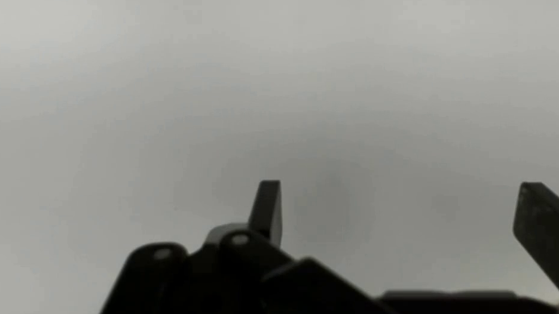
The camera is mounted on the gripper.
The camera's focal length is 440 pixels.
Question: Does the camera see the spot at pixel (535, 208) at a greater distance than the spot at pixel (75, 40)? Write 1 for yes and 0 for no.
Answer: 0

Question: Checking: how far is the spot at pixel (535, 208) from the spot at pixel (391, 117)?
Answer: The distance is about 17.4 cm.

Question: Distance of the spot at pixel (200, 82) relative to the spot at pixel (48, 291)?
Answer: Straight line: 19.7 cm.

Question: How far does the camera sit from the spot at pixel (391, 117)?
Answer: I'd estimate 30.7 cm.

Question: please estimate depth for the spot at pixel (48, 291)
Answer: Somewhere near 35.0 cm.

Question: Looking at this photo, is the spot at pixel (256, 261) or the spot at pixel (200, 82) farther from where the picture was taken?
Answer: I'd go with the spot at pixel (200, 82).

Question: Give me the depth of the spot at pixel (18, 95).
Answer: The spot at pixel (18, 95) sits about 32.7 cm away.

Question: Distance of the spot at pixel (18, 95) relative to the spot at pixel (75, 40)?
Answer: ~5.7 cm

